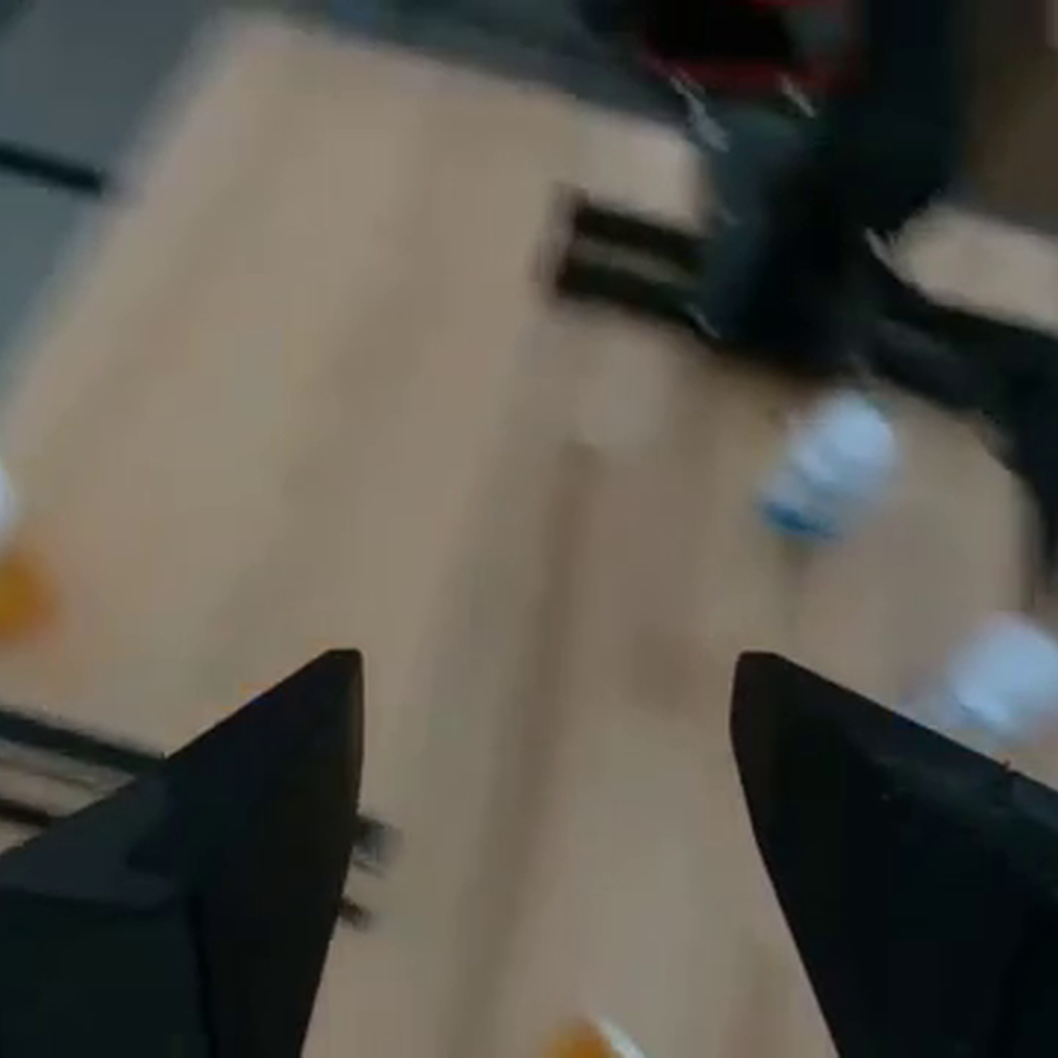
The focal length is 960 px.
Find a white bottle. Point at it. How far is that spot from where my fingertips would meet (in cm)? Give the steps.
Where the fingertips would meet: pixel (565, 705), depth ≈ 11.0 cm
White bottle: pixel (833, 474), depth ≈ 51.3 cm
Forward = object depth - fingertip depth = 51.3 - 11.0 = 40.3 cm
Right of the fingertips ≈ 18.2 cm
Down from the fingertips ≈ -5.3 cm
Total distance = sqrt(forward^2 + right^2 + down^2) = sqrt(40.3^2 + 18.2^2 + (-5.3)^2) = 44.5 cm
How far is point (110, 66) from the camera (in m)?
1.914
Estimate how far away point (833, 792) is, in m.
0.084
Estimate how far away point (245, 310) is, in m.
0.406
